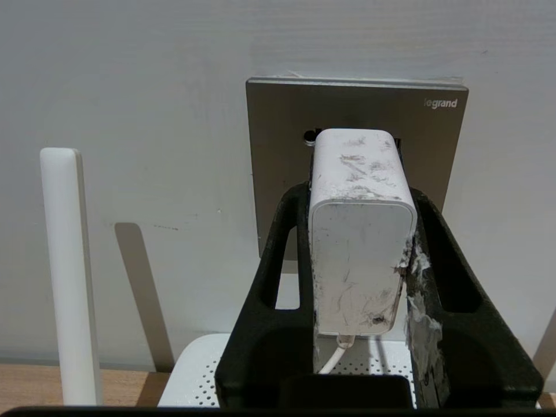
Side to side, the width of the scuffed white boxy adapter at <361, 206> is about 3.0 cm.
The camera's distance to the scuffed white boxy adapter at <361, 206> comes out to 10.4 cm.
